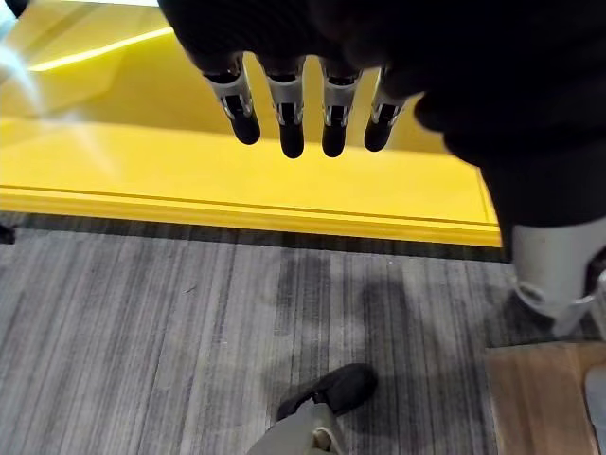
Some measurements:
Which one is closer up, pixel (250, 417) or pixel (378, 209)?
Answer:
Pixel (378, 209) is closer.
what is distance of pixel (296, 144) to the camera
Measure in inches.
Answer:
Pixel (296, 144) sits about 6.2 inches away.
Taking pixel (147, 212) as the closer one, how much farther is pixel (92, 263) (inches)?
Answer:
6.3 inches behind.
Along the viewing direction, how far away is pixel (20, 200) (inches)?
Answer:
The camera is 17.0 inches from pixel (20, 200).
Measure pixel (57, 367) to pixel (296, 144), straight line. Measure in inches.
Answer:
About 24.7 inches.
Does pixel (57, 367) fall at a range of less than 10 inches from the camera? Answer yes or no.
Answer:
No.
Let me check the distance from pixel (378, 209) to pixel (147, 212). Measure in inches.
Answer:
About 13.5 inches.
